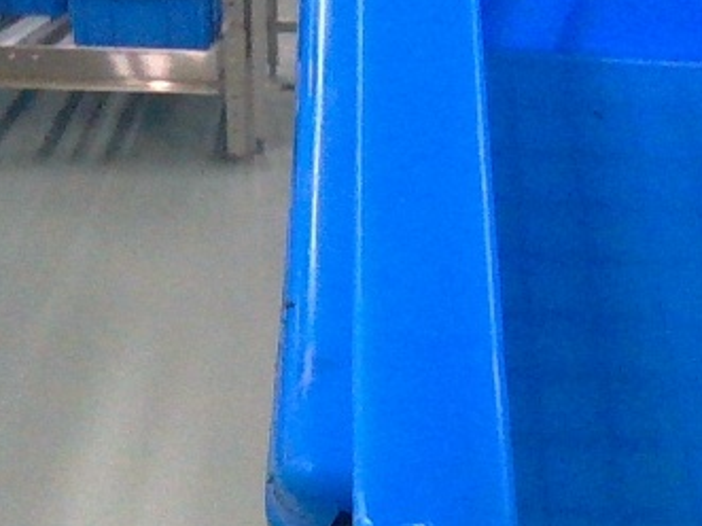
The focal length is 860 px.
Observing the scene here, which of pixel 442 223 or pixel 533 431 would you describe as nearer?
pixel 442 223

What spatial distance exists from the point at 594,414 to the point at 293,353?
0.587ft

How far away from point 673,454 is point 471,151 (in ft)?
0.614

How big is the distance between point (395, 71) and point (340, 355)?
0.034 m

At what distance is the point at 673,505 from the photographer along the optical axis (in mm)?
241

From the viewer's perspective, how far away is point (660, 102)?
1.022 ft

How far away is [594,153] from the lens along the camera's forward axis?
300 mm

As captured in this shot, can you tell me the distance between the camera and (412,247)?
9.0cm

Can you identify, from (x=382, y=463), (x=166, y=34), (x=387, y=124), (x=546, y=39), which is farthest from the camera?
(x=166, y=34)

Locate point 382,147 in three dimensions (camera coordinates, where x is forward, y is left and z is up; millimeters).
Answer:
(97, -3, 13)

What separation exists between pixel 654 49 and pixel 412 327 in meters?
0.262

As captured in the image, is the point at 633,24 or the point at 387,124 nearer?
the point at 387,124

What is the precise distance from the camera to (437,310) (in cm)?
8.6

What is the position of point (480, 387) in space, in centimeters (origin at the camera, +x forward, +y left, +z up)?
(8.2, -1.2, -1.2)

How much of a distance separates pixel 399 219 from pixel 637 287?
8.17 inches

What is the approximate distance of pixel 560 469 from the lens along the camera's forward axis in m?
0.248

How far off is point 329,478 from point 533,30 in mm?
258

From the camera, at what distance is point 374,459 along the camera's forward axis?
0.256 ft

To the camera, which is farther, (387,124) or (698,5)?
(698,5)

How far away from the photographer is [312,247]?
0.106 metres

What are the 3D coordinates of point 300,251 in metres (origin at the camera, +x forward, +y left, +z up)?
(0.108, 0.006, 0.001)

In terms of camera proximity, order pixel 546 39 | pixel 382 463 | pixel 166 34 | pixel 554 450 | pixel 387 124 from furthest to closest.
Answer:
pixel 166 34, pixel 546 39, pixel 554 450, pixel 387 124, pixel 382 463

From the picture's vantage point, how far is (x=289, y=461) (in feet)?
0.285
